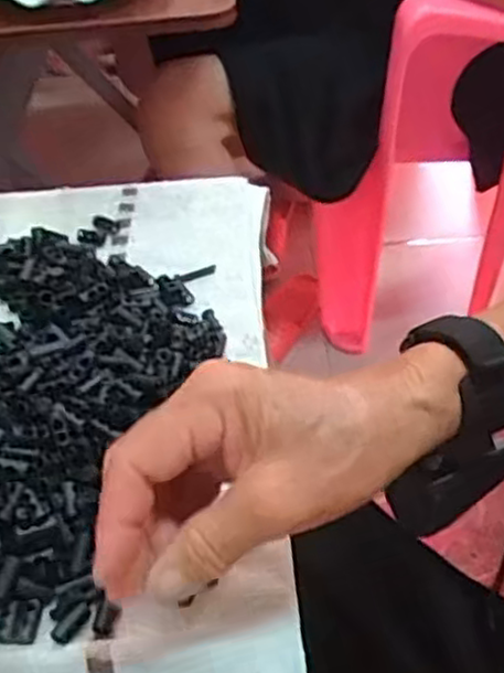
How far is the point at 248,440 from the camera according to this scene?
0.941 ft

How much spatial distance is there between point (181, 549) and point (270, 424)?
0.195 ft

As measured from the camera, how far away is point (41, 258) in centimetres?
50.1

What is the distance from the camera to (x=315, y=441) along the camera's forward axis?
0.284m

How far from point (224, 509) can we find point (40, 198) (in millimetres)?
349

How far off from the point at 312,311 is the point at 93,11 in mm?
546

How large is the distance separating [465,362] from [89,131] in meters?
1.243

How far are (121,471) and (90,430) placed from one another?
4.40 inches

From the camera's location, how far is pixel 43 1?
0.681 meters

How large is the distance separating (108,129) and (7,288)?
39.82 inches

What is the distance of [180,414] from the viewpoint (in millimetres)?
286

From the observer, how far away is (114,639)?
1.138 feet

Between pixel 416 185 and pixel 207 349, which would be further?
pixel 416 185

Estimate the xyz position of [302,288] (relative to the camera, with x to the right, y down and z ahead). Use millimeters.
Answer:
(77, -71, 1154)

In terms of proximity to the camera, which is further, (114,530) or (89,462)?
(89,462)

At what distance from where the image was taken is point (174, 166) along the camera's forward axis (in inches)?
33.59

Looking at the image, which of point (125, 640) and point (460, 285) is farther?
point (460, 285)

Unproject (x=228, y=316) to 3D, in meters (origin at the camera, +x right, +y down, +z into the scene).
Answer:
(-0.014, -0.012, 0.474)

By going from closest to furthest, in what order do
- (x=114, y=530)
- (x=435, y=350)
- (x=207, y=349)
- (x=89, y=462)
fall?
(x=114, y=530), (x=435, y=350), (x=89, y=462), (x=207, y=349)

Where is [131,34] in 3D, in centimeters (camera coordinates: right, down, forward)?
(-10.7, -27.2, 71.2)

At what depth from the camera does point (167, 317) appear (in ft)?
1.527

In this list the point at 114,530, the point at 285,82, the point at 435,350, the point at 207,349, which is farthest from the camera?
the point at 285,82

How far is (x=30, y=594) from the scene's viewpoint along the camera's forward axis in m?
0.359
